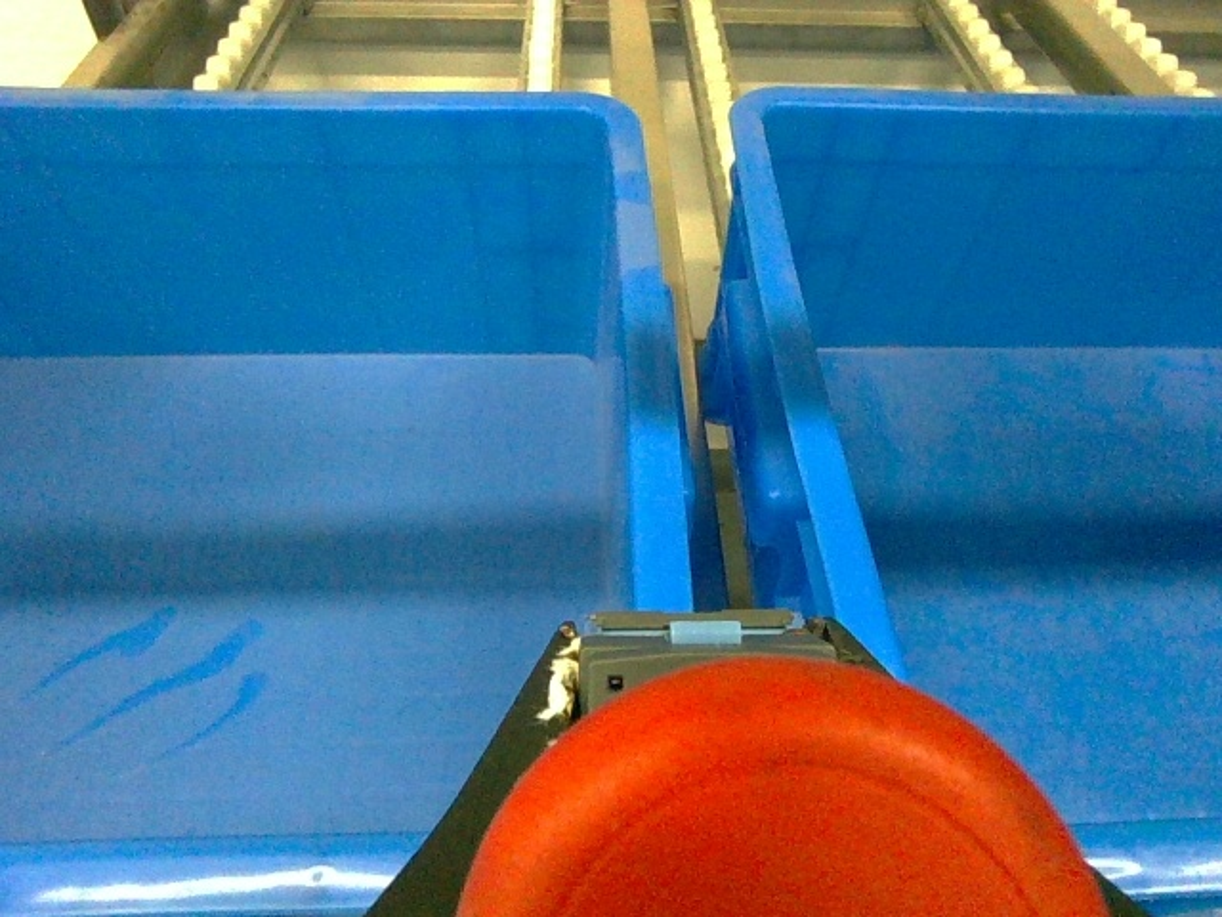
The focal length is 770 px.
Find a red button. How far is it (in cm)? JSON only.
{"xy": [783, 805], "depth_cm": 6.3}
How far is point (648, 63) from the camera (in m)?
0.70
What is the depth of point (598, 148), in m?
0.35
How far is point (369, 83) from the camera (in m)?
0.87
